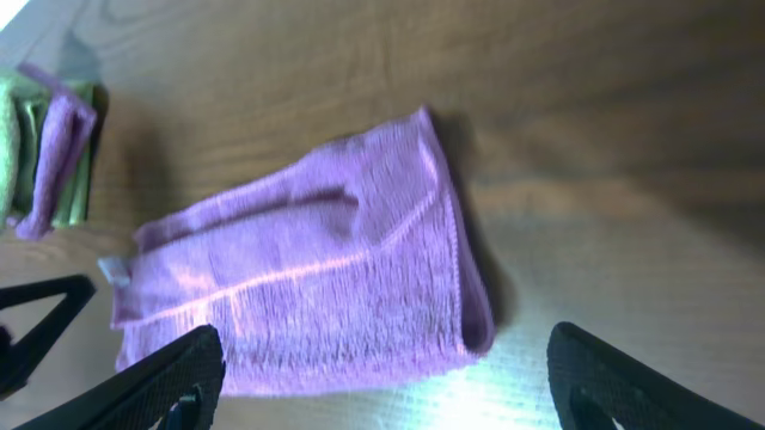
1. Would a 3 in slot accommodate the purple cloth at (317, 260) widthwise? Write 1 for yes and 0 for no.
0
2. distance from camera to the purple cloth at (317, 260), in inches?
about 8.0 in
